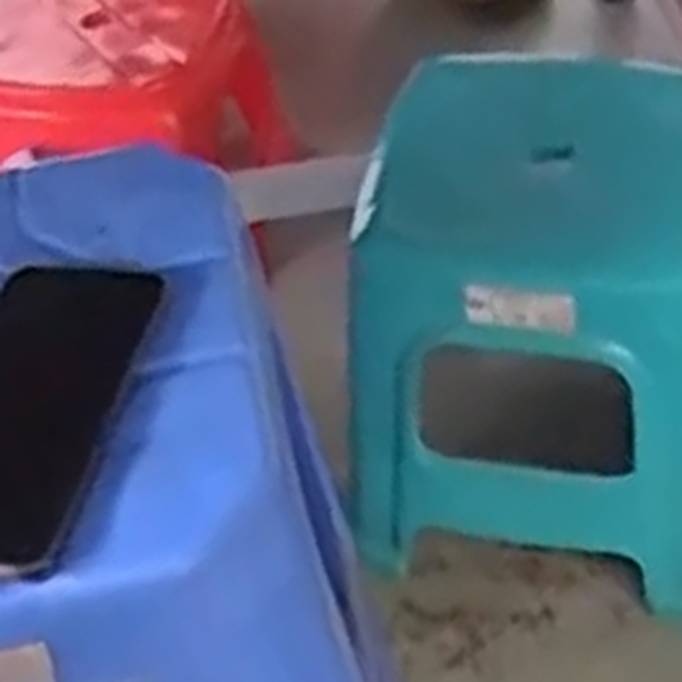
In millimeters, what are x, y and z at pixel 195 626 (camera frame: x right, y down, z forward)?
(-56, 109, 579)

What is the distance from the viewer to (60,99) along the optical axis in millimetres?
1188

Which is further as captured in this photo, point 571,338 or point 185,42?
point 185,42

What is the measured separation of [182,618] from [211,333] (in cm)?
11.9

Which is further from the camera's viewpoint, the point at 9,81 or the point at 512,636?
the point at 9,81

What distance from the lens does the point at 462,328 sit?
925 millimetres

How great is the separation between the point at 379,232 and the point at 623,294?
0.534 ft

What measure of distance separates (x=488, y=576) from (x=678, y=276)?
27.6 centimetres

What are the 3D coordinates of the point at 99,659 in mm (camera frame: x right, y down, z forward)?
(-93, 122, 578)

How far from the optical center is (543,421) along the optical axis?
3.553 ft

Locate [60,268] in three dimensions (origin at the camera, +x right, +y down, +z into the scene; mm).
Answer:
(-127, -33, 666)

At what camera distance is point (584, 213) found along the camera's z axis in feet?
2.965

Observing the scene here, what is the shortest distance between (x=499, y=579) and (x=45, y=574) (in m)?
0.535

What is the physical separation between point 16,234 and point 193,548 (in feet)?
0.677

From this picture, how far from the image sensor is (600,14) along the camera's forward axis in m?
1.598

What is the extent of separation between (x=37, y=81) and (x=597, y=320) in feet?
1.879

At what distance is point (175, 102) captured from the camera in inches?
47.64

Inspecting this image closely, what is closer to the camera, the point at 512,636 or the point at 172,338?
the point at 172,338

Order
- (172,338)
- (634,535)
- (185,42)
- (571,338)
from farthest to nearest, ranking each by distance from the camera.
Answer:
1. (185,42)
2. (634,535)
3. (571,338)
4. (172,338)

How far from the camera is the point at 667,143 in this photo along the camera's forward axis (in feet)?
3.033

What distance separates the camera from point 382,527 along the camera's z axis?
1049 mm

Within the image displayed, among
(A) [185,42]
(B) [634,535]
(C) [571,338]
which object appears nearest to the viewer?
(C) [571,338]

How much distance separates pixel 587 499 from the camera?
0.978 meters
